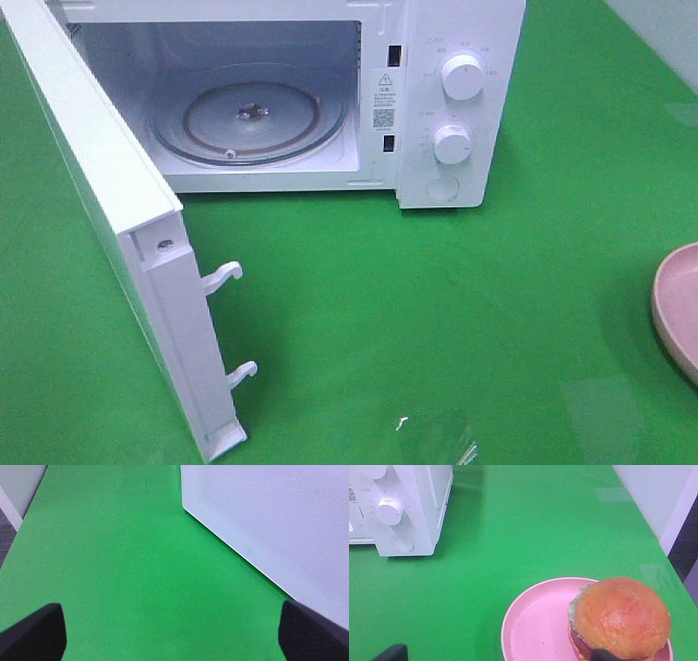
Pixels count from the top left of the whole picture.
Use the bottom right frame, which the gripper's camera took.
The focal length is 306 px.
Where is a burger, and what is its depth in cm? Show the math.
Pixel: (621, 619)
Edge pixels: (570, 620), (670, 627)
Size in pixels = sqrt((670 - 570)**2 + (627 - 620)**2) = 100 px
Real size ~ 10.3 cm
Distance from the camera = focal length * real size / size in pixels = 306 * 10.3 / 100 = 31.5 cm
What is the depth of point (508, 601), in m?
0.457
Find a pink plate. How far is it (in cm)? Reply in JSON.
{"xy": [541, 655], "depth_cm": 39.0}
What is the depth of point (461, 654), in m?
0.399
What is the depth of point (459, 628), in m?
0.426
